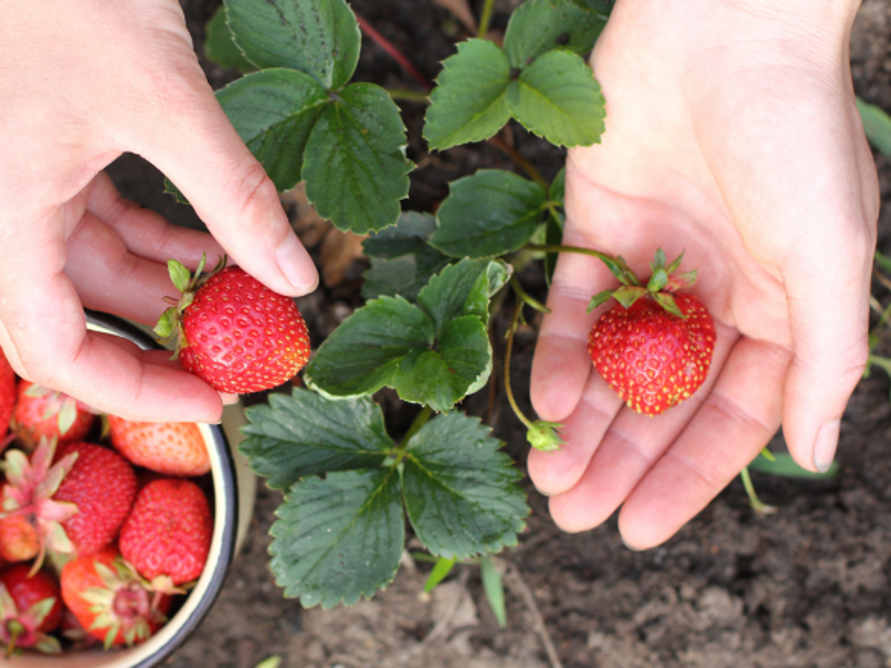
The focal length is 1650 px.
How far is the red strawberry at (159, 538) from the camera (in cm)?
46.6
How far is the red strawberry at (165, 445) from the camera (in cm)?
47.1
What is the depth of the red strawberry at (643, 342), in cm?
44.5
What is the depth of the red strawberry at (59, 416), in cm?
47.4
